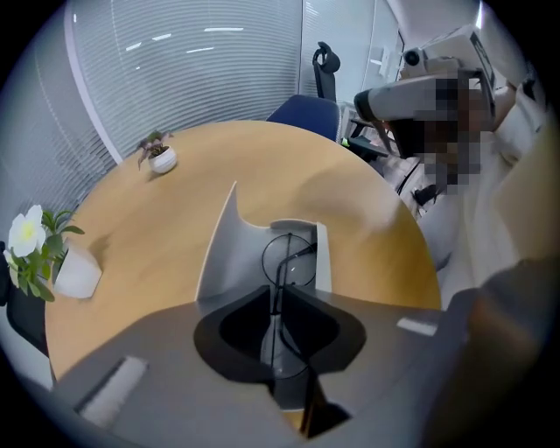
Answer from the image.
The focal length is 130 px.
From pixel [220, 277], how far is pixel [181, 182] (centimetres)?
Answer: about 19.1 centimetres
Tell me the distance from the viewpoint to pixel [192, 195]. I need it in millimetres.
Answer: about 183 millimetres
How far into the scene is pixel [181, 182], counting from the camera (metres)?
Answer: about 0.204 metres
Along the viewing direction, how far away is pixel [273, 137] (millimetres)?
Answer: about 305 millimetres
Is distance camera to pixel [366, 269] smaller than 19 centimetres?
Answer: yes
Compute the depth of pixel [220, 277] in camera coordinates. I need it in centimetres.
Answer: about 12.4 centimetres
